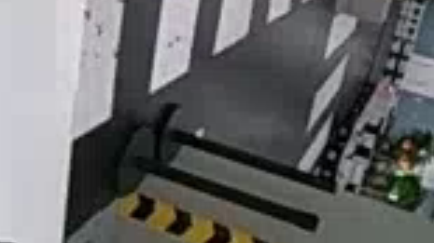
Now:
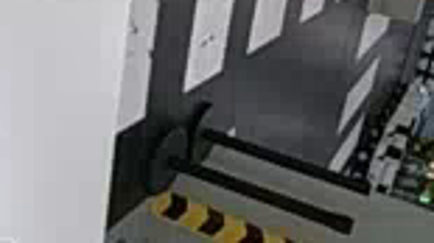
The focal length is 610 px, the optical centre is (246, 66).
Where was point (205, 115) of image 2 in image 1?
[173, 116]
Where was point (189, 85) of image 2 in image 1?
[155, 86]
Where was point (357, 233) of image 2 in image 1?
[323, 230]
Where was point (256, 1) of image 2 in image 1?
[222, 2]
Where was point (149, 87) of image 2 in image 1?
[115, 89]
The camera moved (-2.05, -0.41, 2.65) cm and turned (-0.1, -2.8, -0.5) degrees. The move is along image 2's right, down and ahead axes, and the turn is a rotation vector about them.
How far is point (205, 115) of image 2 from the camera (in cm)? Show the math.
In image 1: (173, 116)
Lens distortion: small
Corrected for the turn = (173, 116) rotated by (0.1, 2.8, 0.5) degrees = (203, 114)
Parallax in x = 203 − 205 = -2 px, too small to triangulate
Estimated depth ≈ 304.6 cm
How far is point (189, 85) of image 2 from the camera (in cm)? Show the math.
In image 1: (155, 86)
Lens distortion: small
Corrected for the turn = (155, 86) rotated by (0.1, 2.8, 0.5) degrees = (185, 84)
Parallax in x = 185 − 189 = -4 px, too small to triangulate
Estimated depth ≈ 282.1 cm
